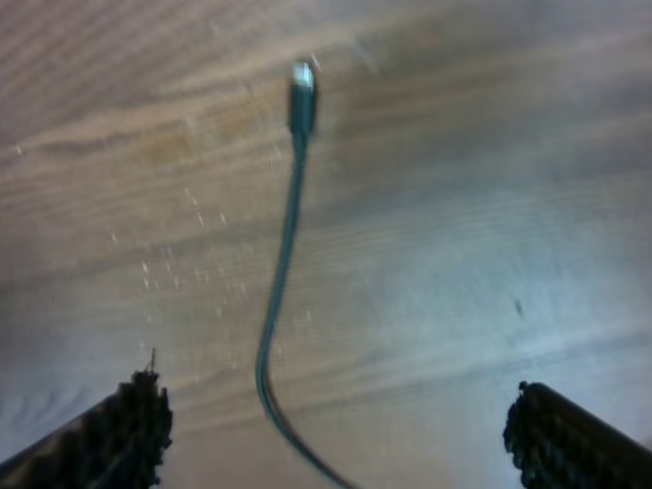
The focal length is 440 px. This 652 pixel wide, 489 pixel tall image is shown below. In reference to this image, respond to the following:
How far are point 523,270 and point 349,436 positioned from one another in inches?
6.27

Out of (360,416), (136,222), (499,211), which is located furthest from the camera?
(360,416)

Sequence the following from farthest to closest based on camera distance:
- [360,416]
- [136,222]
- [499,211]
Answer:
[360,416]
[136,222]
[499,211]

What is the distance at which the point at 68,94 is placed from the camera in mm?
217

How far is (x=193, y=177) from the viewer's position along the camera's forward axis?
8.70 inches

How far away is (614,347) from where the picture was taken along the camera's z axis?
8.05 inches

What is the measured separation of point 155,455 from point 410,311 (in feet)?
0.517

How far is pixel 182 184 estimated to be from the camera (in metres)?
0.224

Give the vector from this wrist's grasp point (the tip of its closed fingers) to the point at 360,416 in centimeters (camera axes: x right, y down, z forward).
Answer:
(1.7, 7.2, 17.7)

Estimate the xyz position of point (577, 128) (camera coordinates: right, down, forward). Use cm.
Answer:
(9.8, -4.5, 16.5)

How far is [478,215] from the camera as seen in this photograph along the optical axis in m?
0.192

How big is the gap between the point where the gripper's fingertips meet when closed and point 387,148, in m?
0.123

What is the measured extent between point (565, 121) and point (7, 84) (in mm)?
258

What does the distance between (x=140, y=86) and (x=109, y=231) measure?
0.087m

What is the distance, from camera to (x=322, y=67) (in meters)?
0.180

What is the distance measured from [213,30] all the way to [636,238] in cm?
19.8

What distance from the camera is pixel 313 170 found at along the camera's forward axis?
0.665ft

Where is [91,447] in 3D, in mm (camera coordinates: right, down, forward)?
(-35, 31, 68)

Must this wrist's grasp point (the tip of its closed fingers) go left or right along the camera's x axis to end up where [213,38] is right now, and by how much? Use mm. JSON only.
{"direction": "left", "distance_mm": 52}

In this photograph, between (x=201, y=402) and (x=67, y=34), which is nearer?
(x=67, y=34)

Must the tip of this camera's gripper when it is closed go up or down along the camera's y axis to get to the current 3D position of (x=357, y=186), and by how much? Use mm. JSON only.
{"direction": "up", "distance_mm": 61}

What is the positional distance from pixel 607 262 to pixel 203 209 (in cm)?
19.3

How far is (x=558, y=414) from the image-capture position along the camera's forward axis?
77mm

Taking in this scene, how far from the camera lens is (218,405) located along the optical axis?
30.1 cm

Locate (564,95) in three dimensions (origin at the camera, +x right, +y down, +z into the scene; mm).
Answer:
(91, -57, 161)

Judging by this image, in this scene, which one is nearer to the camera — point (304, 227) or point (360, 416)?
point (304, 227)

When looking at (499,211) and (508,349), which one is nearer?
(499,211)
